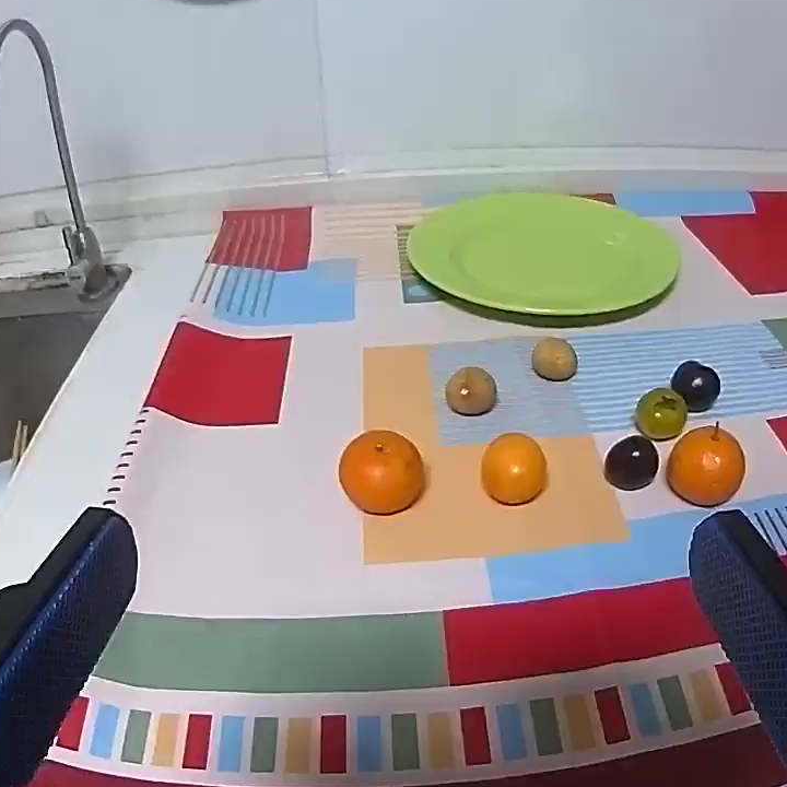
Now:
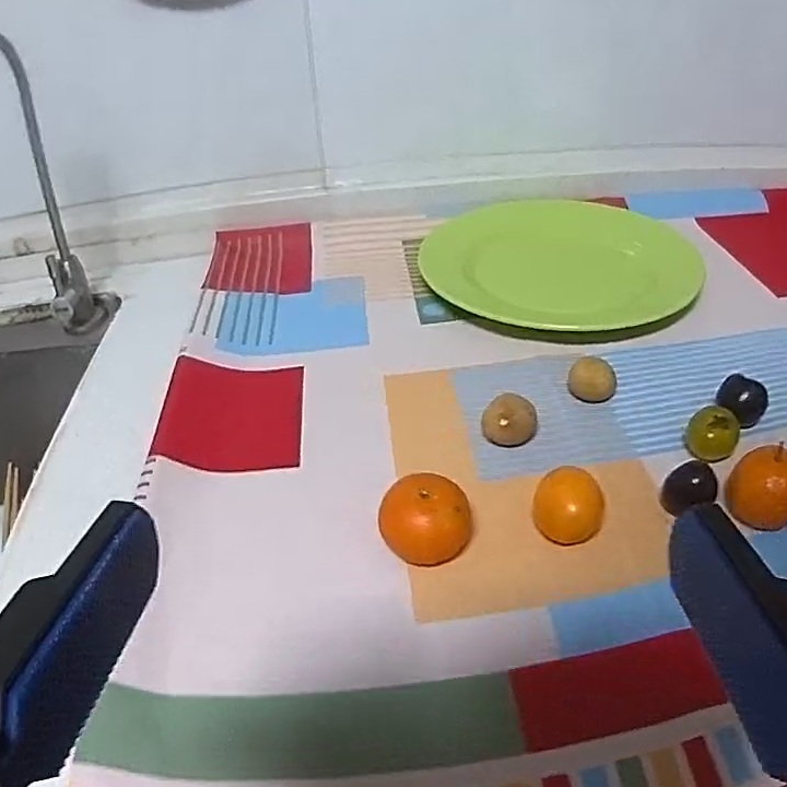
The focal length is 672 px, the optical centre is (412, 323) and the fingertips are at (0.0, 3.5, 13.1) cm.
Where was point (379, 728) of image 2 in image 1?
[320, 653]
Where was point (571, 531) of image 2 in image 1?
[513, 492]
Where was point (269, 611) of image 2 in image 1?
[235, 547]
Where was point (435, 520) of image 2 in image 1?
[388, 472]
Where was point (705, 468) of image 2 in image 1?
[647, 444]
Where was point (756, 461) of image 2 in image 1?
[695, 440]
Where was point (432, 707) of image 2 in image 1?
[368, 638]
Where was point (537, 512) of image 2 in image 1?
[484, 472]
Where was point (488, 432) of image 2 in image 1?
[450, 401]
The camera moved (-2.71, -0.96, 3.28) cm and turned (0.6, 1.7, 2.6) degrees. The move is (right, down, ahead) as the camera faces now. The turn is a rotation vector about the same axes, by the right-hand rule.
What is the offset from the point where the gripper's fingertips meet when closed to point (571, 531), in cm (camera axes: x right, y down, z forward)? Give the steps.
Match in image 1: (513, 492)
Lens distortion: too large to triangulate
Estimated depth ~ 27.7 cm
Right of the camera ~ 6.9 cm
Down from the camera ~ 9.1 cm
Offset = (right, down, depth) - fingertips = (6.9, 9.1, 27.7) - (0.0, 3.5, 13.1) = (6.9, 5.6, 14.6) cm
Would closing now pinch that exact spot? no
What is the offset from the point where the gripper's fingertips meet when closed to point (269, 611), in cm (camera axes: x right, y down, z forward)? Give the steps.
Match in image 1: (235, 547)
Lens distortion: too large to triangulate
Estimated depth ~ 26.3 cm
Right of the camera ~ -6.1 cm
Down from the camera ~ 12.3 cm
Offset = (right, down, depth) - fingertips = (-6.1, 12.3, 26.3) - (0.0, 3.5, 13.1) = (-6.1, 8.8, 13.2) cm
Would closing now pinch that exact spot? no
